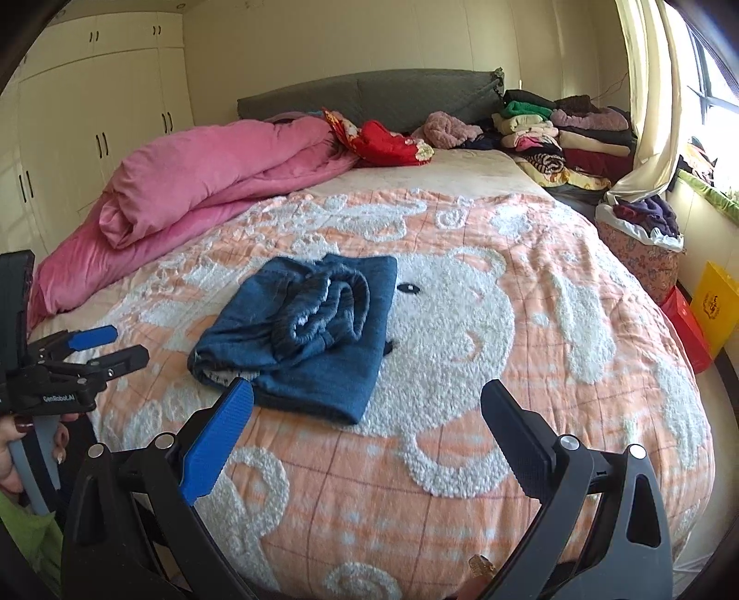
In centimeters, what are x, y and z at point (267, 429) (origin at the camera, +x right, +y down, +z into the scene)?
(-8.8, 11.3, 22.5)

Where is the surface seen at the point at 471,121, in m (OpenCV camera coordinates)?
(0.731, -1.274, 1.589)

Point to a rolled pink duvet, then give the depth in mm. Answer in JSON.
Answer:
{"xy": [199, 184], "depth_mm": 545}

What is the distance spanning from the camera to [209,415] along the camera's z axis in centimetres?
7.8

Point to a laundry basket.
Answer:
(642, 253)

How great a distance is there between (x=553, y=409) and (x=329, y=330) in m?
0.223

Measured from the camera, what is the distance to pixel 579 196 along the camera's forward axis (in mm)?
1183

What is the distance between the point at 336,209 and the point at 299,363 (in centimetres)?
46.5

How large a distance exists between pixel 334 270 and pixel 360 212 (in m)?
0.355

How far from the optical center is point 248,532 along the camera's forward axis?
15.9 cm

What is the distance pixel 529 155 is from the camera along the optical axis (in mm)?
1255

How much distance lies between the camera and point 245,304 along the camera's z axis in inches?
11.44

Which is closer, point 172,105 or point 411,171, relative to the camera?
point 411,171

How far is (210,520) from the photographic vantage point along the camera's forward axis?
166mm

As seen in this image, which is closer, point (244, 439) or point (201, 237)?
point (244, 439)

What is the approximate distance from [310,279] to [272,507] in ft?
0.722

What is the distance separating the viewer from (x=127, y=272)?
0.541 m

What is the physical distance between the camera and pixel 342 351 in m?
0.263
